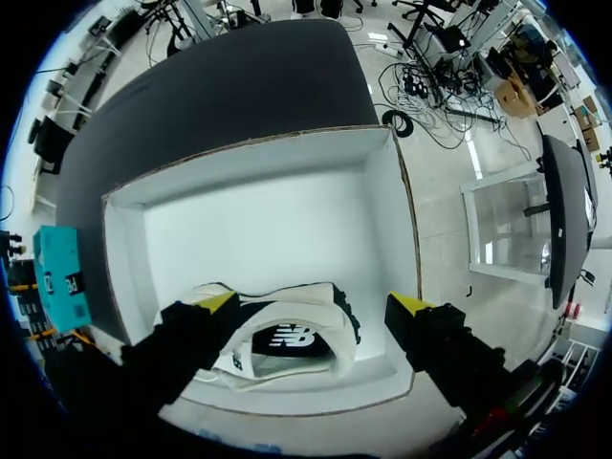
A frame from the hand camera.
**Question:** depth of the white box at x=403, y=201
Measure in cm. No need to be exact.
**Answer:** 17cm

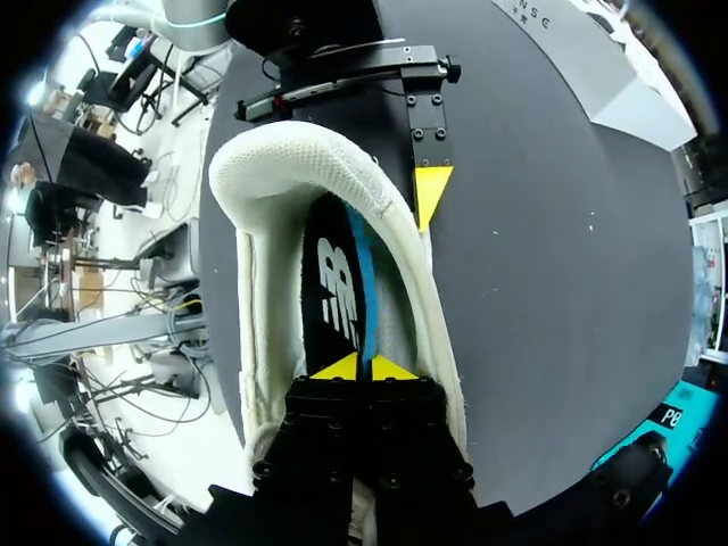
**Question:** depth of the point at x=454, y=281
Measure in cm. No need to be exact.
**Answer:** 15cm

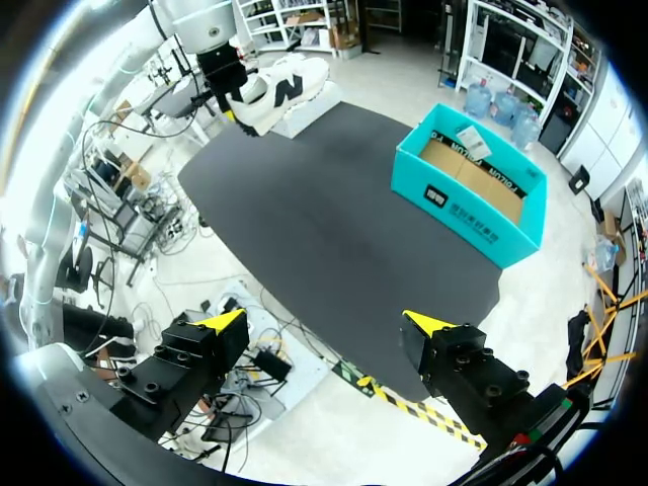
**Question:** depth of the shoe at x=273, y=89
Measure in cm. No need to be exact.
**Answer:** 38cm

